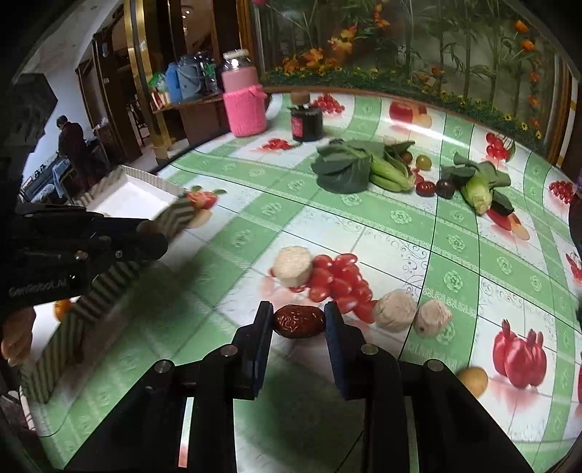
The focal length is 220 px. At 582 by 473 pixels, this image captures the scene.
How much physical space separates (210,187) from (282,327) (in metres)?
0.237

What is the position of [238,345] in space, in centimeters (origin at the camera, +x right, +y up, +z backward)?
(-2.4, -3.8, -8.2)

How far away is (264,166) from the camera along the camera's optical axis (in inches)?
11.98

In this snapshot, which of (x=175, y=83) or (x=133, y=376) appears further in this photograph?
(x=175, y=83)

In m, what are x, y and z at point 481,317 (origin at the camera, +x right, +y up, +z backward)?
(0.154, -0.056, -0.133)

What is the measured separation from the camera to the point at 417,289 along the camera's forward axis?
15.9 cm

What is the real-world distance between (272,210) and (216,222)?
2.41 inches

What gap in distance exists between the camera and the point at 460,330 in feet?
0.427

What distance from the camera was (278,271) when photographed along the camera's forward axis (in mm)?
162

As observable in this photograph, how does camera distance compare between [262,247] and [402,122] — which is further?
[402,122]

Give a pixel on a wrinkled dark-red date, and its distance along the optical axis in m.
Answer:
(299,321), 0.111 m

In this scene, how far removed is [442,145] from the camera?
1.065 feet

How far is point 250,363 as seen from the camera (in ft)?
0.241

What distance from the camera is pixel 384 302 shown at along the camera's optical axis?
0.445ft

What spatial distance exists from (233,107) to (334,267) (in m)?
0.373

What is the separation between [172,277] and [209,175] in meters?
0.184

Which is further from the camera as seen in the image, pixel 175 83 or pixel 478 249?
pixel 175 83

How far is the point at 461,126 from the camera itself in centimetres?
29.0
